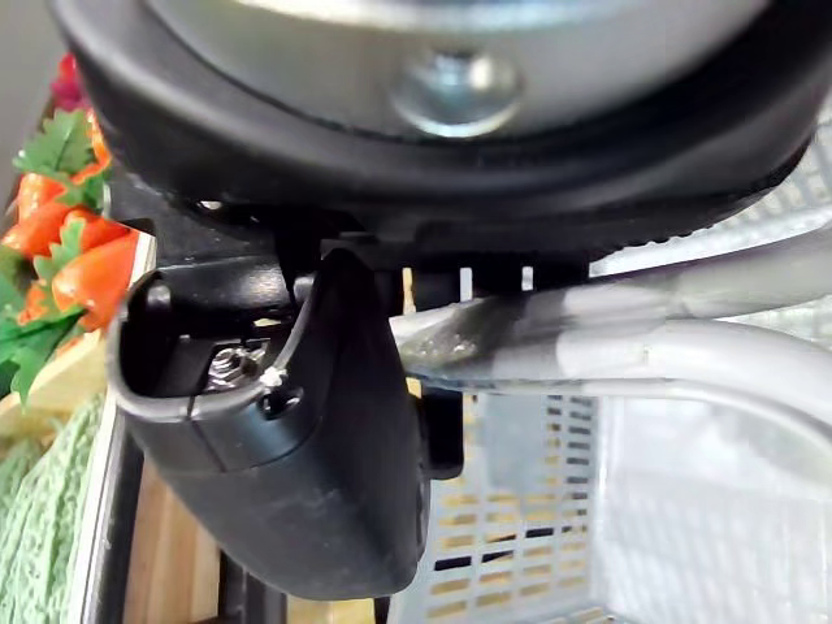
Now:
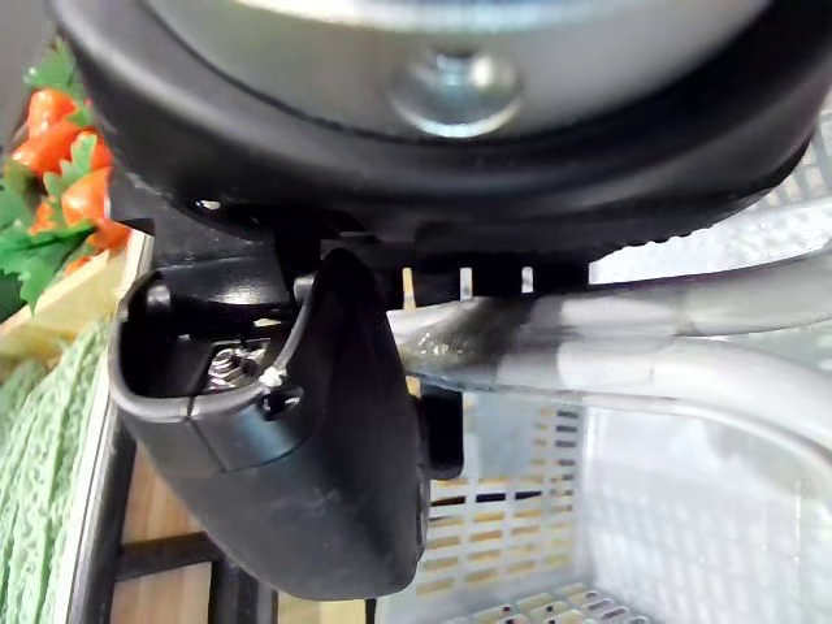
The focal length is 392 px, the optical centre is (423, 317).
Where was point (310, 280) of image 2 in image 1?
on the gripper
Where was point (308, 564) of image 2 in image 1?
on the gripper
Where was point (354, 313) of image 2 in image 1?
on the gripper
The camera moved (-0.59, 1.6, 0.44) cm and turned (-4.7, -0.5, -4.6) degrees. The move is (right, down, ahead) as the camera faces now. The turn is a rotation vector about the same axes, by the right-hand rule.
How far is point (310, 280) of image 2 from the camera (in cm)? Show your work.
Match in image 1: it moves with the camera, so can't triangulate
Depth: about 6.3 cm
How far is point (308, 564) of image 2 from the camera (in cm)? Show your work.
Match in image 1: it moves with the camera, so can't triangulate
Depth: about 6.8 cm
